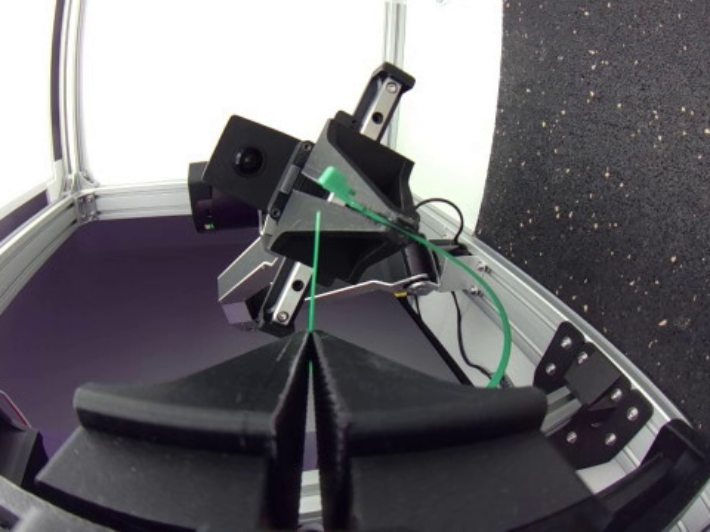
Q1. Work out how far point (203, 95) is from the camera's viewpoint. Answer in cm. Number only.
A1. 60.7

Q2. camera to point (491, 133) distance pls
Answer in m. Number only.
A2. 0.459

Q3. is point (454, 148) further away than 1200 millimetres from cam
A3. no

